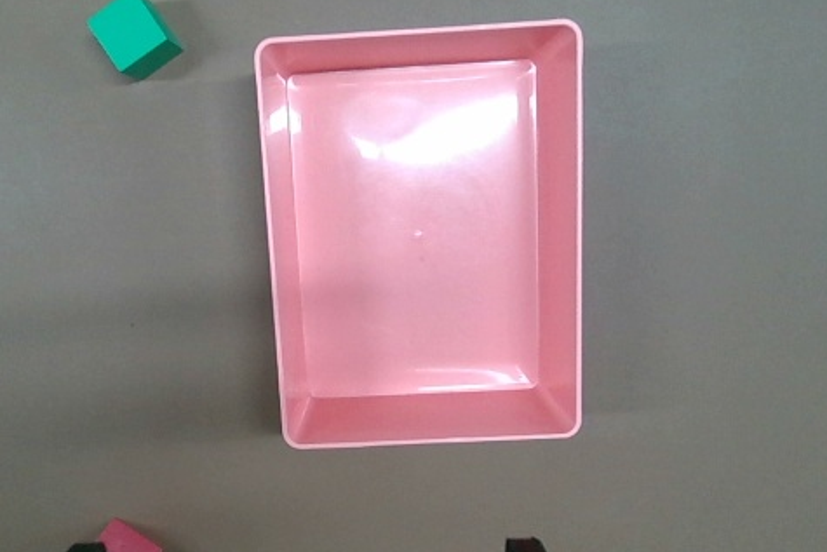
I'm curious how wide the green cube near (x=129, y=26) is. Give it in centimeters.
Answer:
5.3
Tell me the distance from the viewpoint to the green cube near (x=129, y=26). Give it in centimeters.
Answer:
54.5
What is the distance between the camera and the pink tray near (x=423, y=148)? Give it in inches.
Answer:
23.6
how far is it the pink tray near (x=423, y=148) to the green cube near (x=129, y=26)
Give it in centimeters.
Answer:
26.6
